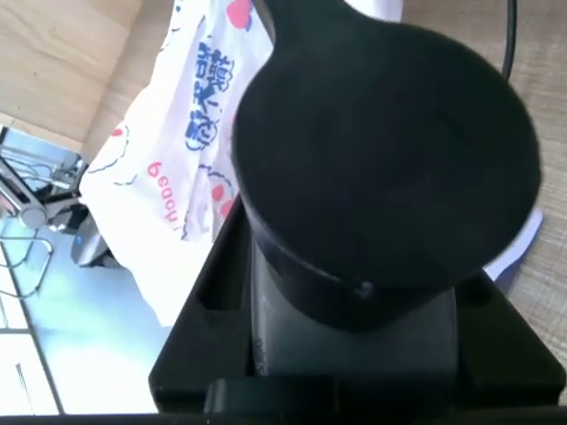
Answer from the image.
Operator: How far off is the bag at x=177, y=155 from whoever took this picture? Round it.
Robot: 0.39 m
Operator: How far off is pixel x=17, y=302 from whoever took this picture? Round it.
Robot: 2.70 m
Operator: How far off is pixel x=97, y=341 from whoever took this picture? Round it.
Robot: 1.92 m
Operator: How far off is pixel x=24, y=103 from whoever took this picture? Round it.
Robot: 0.66 m
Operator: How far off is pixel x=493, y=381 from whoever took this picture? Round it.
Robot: 0.07 m
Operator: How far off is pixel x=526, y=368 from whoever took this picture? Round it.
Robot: 0.07 m
